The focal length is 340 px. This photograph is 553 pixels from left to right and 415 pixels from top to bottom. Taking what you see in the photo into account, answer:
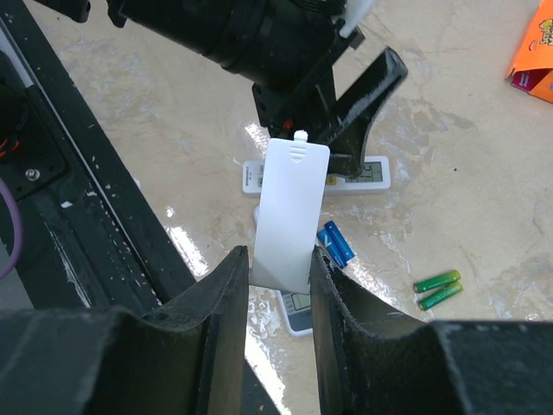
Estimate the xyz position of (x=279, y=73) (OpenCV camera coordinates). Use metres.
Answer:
(-0.002, -0.088, 0.215)

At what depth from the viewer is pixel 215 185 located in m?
0.368

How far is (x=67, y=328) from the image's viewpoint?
1.30 inches

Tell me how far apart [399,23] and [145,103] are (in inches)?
12.44

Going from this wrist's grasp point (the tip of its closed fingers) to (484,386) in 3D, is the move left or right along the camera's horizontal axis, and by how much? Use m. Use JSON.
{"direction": "right", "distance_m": 0.019}

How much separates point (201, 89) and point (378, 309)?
0.377 m

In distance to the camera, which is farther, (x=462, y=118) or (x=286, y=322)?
(x=462, y=118)

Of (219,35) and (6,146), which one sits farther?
(6,146)

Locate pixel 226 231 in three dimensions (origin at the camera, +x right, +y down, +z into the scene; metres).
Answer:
(-0.059, 0.019, 0.355)

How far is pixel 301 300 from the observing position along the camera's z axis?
1.049ft

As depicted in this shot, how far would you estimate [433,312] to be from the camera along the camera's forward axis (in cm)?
32.3

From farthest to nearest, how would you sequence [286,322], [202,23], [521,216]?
1. [521,216]
2. [286,322]
3. [202,23]

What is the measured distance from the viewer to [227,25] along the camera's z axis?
0.185 metres

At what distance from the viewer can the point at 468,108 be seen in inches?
14.60

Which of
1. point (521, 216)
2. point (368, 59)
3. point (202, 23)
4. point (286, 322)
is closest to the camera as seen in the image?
point (202, 23)

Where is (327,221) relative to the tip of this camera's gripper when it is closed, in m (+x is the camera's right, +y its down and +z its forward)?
(0.047, -0.009, 0.202)

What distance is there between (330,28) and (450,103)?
23.5cm

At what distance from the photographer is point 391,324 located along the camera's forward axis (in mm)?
39

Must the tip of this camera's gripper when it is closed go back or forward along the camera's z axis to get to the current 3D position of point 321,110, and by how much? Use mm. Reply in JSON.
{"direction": "forward", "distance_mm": 74}

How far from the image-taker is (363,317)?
0.073m

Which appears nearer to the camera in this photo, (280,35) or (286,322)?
(280,35)

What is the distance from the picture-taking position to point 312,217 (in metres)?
0.130

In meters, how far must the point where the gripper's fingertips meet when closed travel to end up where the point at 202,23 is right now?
0.130

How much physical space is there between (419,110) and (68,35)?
17.41 inches

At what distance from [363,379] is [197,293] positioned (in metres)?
0.051

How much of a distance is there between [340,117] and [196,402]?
19.2 cm

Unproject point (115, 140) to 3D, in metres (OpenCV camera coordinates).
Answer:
(-0.193, -0.083, 0.389)
